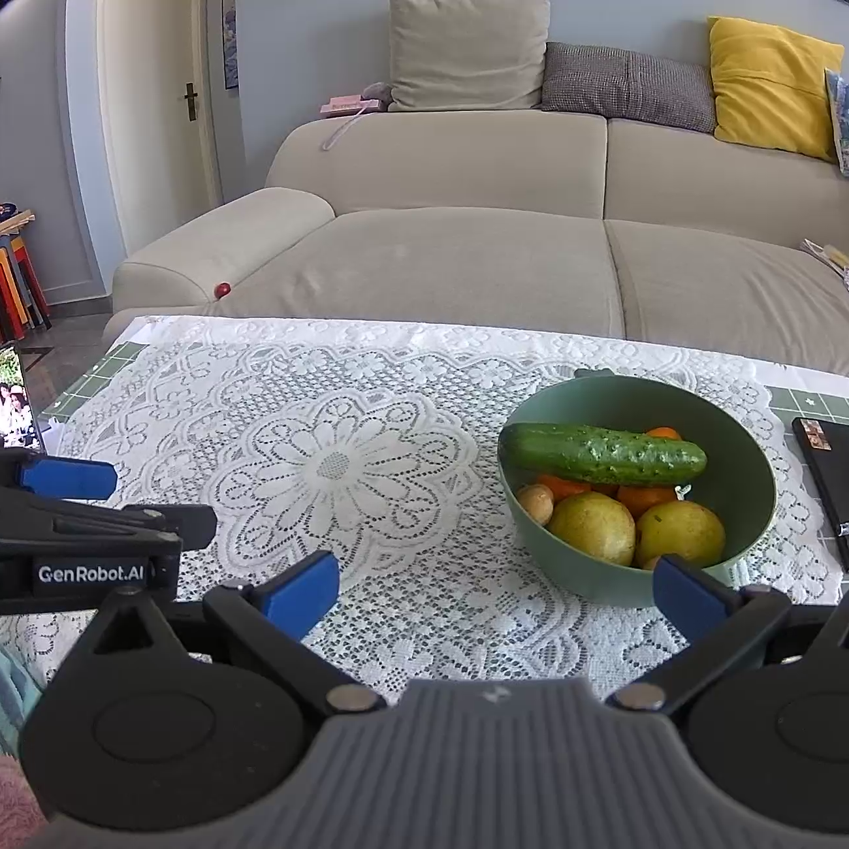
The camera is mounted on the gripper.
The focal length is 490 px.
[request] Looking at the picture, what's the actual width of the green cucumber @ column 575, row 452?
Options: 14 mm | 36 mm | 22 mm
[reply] 36 mm
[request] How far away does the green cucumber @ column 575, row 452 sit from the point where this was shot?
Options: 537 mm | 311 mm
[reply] 311 mm
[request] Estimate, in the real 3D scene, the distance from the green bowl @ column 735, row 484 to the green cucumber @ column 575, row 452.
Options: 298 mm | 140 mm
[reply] 140 mm
